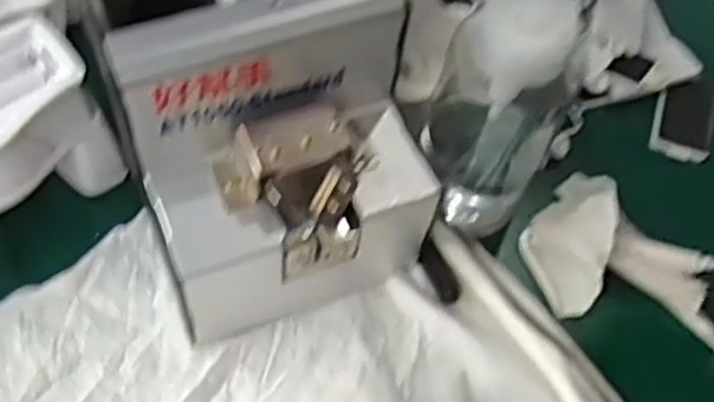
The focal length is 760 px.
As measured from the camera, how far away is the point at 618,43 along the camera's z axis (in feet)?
1.544

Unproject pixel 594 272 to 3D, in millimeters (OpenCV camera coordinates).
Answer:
(118, 37, 393)

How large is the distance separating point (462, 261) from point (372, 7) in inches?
5.82

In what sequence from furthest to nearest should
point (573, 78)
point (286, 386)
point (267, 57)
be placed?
1. point (573, 78)
2. point (286, 386)
3. point (267, 57)

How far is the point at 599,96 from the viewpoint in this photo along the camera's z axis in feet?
1.540

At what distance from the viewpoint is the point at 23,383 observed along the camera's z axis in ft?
1.171

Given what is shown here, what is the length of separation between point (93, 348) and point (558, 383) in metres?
0.230

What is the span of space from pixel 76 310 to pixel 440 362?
0.618 feet

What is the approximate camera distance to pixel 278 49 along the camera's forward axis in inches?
12.23

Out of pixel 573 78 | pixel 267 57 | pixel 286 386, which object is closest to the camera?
pixel 267 57

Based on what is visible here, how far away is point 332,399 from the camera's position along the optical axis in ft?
1.209

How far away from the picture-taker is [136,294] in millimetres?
384

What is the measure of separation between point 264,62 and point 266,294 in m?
0.128

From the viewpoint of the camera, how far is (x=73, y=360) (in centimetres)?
36.6

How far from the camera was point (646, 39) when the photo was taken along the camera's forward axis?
48.5cm

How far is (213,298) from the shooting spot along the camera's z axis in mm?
377

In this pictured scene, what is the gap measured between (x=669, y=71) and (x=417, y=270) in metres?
0.205

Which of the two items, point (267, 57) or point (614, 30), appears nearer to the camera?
point (267, 57)

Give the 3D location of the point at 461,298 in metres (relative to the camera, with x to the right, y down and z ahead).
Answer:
(0.054, 0.052, 0.402)

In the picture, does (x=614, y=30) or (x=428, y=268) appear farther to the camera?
(x=614, y=30)

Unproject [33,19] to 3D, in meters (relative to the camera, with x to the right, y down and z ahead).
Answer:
(-0.156, -0.087, 0.354)

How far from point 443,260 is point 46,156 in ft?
0.689

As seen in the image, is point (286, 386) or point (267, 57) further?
point (286, 386)
